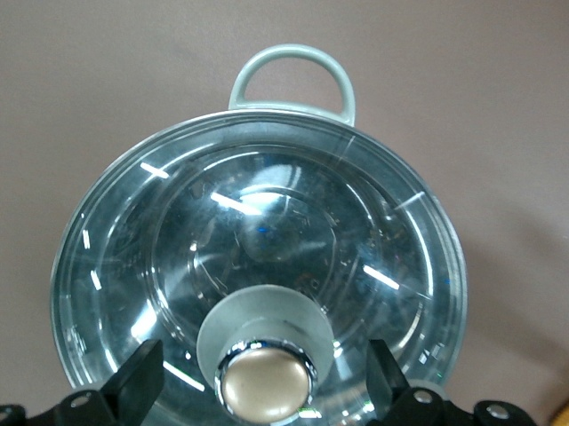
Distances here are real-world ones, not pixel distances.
range the spot at pixel (44,408) to the spot at pixel (504,122): 54.7 centimetres
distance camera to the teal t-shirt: not in frame
depth reading for the spot at pixel (177,387): 22.4 centimetres
